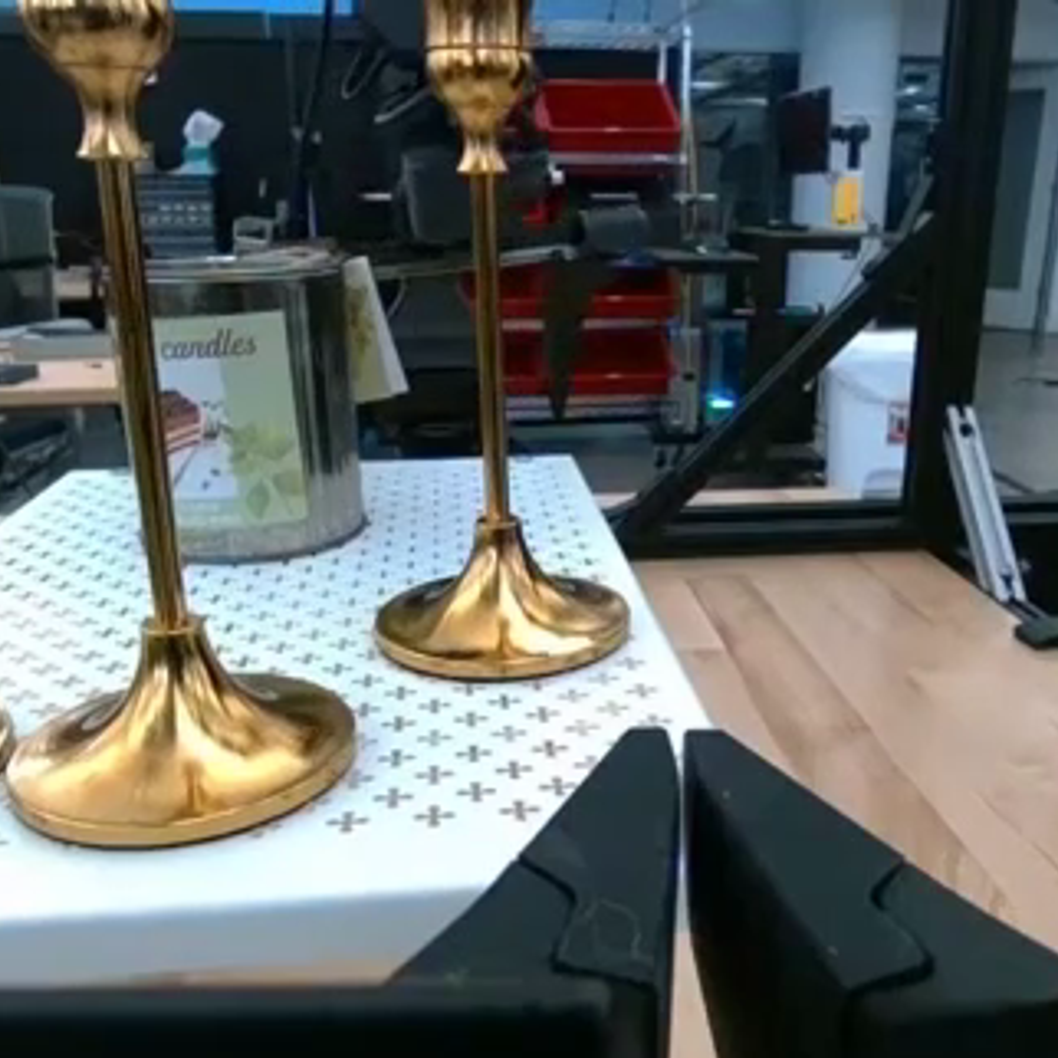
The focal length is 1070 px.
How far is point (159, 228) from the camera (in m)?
4.328
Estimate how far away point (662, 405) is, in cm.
369.4
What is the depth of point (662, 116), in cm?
354.3
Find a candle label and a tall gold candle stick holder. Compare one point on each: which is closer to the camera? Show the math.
Candle label: pixel (234, 455), depth ≈ 31.4 cm
Tall gold candle stick holder: pixel (198, 754), depth ≈ 19.6 cm
Comparison: 19.6 < 31.4
Closer to the camera: tall gold candle stick holder
